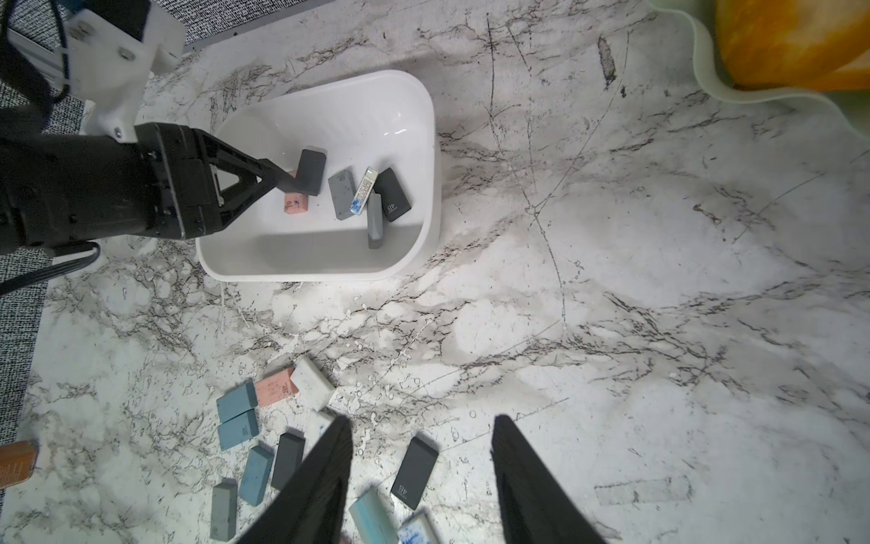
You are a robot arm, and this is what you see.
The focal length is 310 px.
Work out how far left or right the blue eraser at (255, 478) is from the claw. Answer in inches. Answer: Should be 6.7 inches to the left.
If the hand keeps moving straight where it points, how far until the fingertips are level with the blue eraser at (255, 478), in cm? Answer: The blue eraser at (255, 478) is 11.9 centimeters ahead.
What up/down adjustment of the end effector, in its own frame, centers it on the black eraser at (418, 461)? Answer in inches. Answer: Go 6.6 inches down.
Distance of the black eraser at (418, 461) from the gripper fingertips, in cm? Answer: Roughly 19.4 centimeters.
